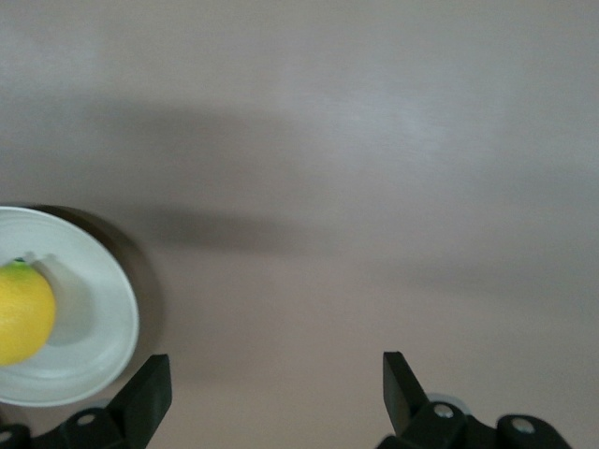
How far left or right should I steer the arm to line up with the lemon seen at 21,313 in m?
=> 0.211 meters left
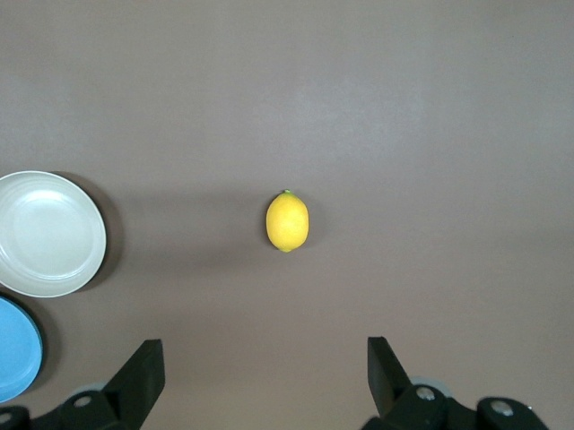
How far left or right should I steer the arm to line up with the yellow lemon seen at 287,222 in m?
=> 0.011 meters right
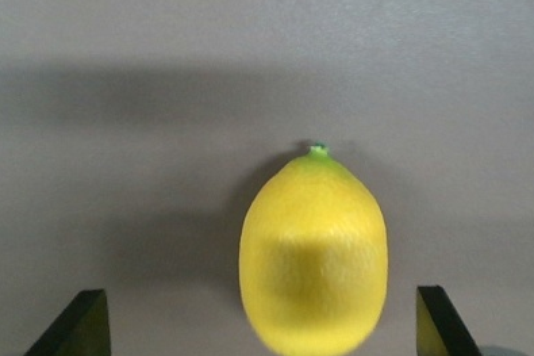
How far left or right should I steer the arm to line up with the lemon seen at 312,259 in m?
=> 0.017 meters right
